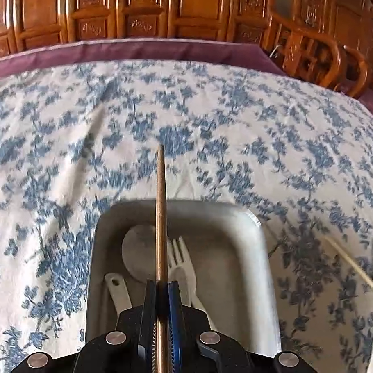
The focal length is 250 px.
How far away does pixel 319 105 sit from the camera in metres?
0.49

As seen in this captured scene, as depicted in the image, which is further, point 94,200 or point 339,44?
point 339,44

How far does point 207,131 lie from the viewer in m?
0.34

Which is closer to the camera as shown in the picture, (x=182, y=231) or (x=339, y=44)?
(x=182, y=231)

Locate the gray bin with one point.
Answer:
(249, 241)

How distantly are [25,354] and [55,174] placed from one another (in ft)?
0.64

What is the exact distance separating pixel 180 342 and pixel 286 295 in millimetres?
171

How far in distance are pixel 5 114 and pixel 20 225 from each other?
25.2cm

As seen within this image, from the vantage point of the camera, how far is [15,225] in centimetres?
21.3

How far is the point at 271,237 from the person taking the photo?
0.25 meters

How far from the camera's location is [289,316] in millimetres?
193

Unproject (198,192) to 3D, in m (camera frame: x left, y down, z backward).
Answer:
(-0.013, 0.007, -0.270)

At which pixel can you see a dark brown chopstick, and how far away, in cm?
(160, 218), 14.9 cm

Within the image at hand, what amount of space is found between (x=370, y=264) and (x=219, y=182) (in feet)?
0.72

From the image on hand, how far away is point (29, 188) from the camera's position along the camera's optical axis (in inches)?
9.69

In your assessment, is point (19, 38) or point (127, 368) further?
point (19, 38)

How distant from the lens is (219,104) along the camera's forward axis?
0.40 m

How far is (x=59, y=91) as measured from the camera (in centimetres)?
38.7

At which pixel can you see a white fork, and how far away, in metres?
(183, 262), 0.198 metres

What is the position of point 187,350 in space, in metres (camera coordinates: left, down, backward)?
(-0.002, 0.054, -0.071)
